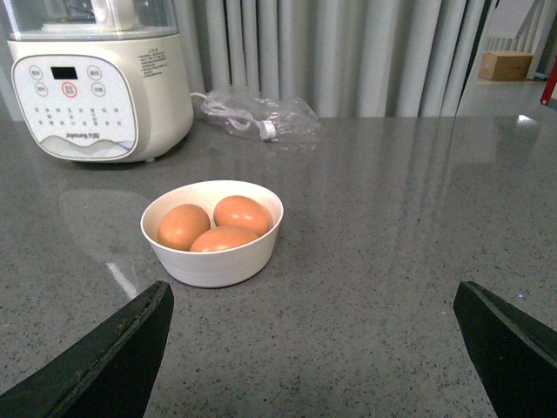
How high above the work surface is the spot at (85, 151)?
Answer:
0.036 meters
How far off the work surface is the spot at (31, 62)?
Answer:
0.145 meters
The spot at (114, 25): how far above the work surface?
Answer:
0.179 meters
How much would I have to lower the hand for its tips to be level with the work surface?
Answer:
0.121 meters
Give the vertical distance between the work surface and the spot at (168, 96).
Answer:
0.091 meters
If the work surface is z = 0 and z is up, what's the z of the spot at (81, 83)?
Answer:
0.120 meters
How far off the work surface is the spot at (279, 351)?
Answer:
0.000 meters
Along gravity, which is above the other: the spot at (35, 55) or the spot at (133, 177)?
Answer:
the spot at (35, 55)
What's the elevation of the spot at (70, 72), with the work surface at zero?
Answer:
0.132 meters
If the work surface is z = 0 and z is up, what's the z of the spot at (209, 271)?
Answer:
0.027 meters
